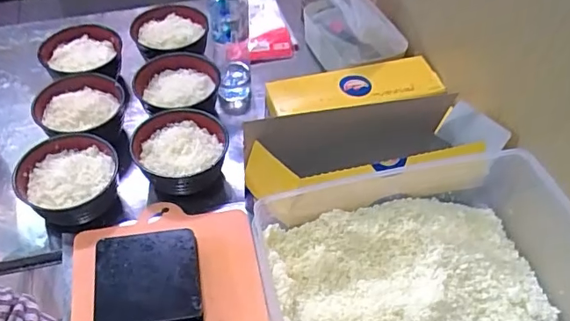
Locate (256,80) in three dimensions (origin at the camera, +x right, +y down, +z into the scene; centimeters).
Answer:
(-5.4, -14.1, 91.0)

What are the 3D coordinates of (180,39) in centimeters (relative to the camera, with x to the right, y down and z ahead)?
(-19.1, -21.6, 91.6)

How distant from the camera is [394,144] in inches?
27.93

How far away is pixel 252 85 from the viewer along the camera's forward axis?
35.78 inches

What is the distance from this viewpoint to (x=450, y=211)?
659 millimetres

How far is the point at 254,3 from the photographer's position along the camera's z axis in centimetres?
102.4

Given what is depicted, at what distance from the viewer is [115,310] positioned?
56.8 centimetres

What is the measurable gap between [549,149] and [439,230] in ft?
0.580

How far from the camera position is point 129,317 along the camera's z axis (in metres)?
0.564

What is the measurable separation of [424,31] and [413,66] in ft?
0.512

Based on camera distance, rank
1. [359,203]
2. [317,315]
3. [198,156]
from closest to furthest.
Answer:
[317,315] < [359,203] < [198,156]

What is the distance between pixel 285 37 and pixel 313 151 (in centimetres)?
38.2

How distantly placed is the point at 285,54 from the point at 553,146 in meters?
0.515

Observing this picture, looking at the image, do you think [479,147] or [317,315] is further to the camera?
[479,147]

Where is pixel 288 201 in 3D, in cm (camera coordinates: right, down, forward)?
(0.3, 5.1, 60.2)

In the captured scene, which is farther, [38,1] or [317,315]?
[38,1]

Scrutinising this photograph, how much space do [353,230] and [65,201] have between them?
1.298 ft

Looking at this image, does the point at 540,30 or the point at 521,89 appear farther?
the point at 521,89

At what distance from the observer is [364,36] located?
0.852 meters

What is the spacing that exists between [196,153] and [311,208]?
0.212 metres

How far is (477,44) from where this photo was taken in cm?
88.2

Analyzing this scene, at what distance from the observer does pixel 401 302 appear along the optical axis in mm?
568

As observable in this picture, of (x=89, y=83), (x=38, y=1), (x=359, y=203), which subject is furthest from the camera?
(x=38, y=1)
